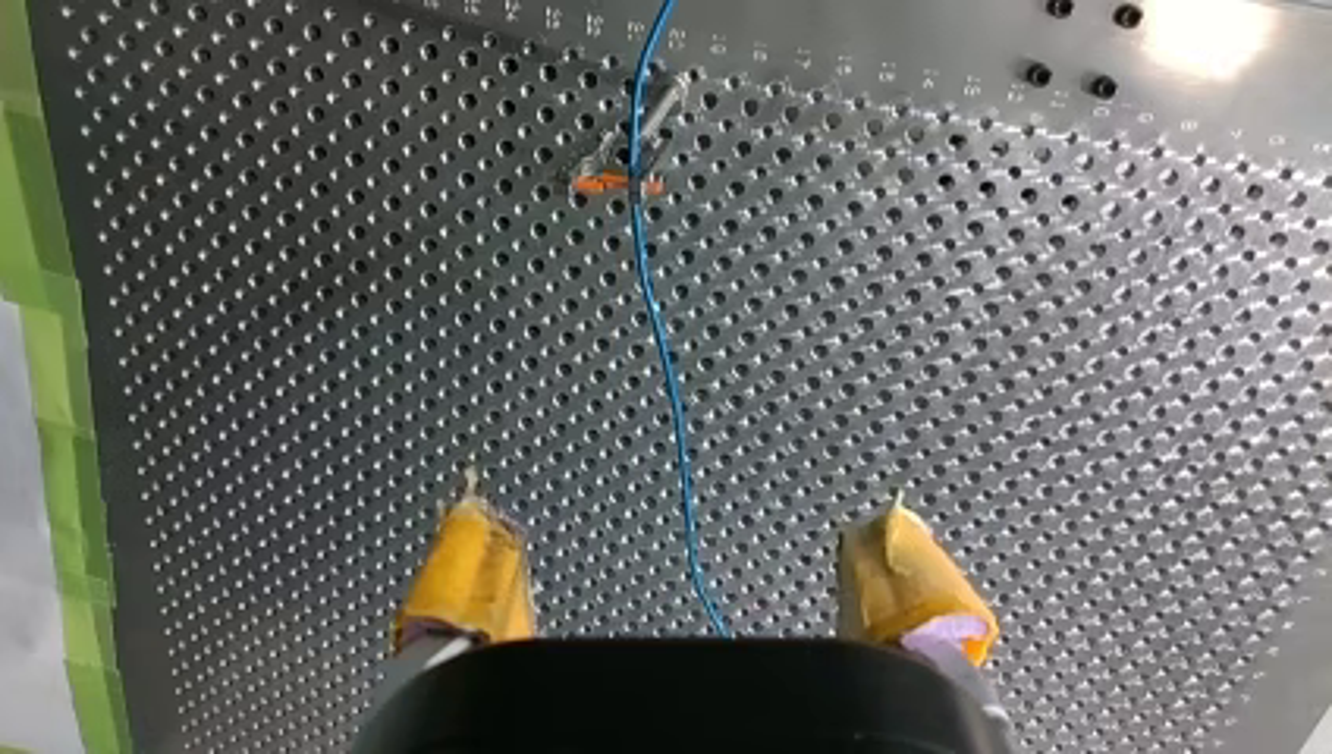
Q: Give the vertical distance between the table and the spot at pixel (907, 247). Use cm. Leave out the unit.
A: 0.0
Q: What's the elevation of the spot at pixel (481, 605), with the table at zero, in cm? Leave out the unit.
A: 38.8
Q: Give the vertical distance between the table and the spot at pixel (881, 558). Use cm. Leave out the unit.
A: 37.2
